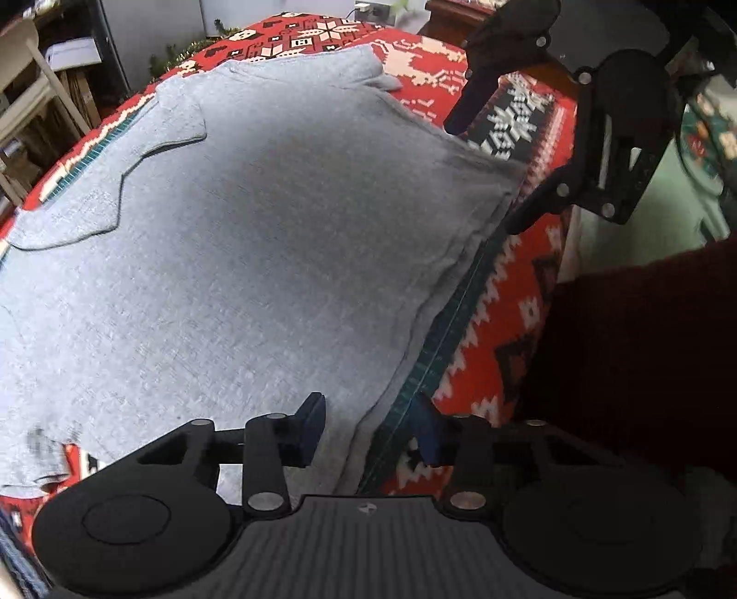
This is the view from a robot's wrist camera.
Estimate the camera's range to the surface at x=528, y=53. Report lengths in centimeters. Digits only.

14.1

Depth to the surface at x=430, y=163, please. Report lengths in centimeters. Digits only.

26.5

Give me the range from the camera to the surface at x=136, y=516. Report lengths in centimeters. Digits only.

4.6

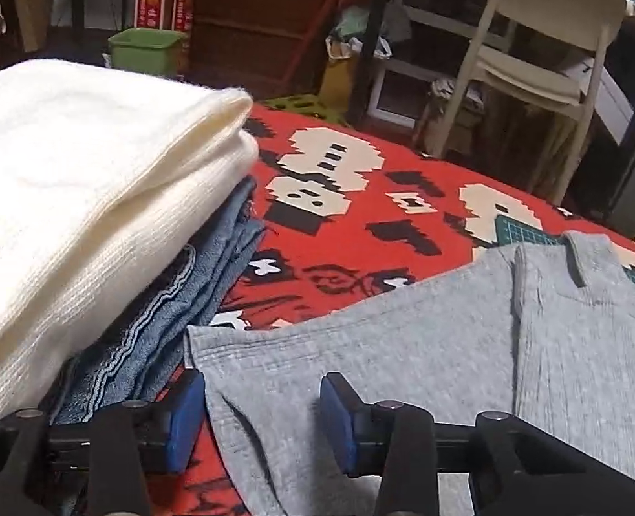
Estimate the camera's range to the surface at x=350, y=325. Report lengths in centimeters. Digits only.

20.5

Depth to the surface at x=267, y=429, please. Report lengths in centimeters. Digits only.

15.2

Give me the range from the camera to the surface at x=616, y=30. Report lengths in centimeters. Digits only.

85.7

